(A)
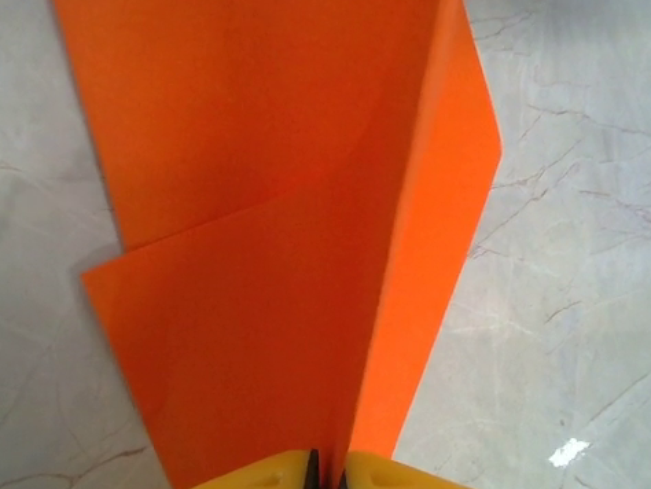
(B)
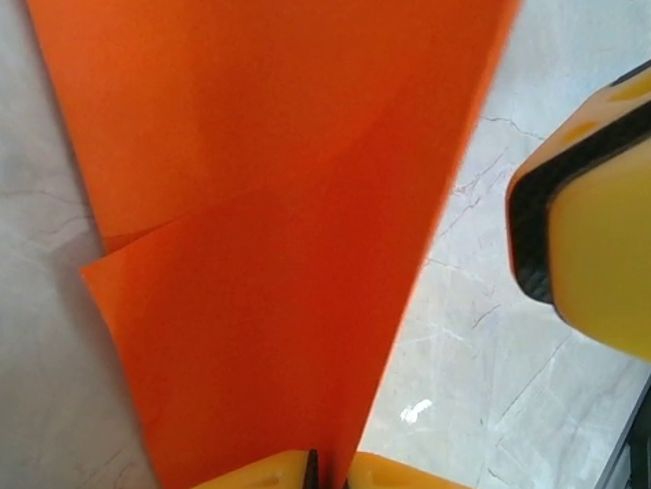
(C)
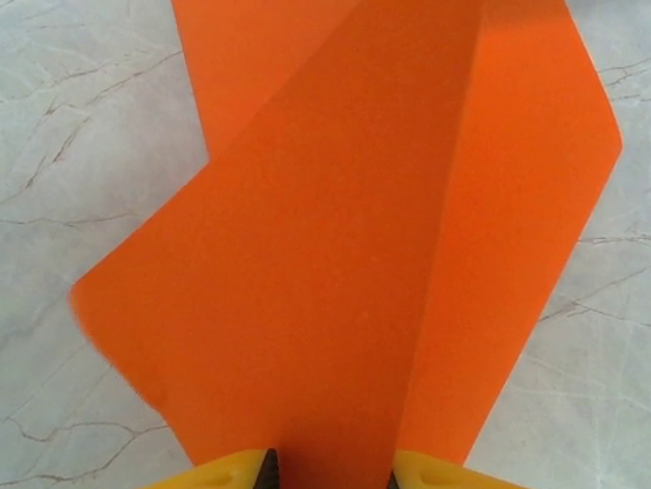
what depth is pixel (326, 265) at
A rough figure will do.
9cm
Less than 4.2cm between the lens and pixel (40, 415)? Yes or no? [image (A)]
No
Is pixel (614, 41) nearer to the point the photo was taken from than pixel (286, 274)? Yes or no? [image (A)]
No
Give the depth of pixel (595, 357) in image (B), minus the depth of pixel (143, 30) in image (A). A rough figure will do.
16cm
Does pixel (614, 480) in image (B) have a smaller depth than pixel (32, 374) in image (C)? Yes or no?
No
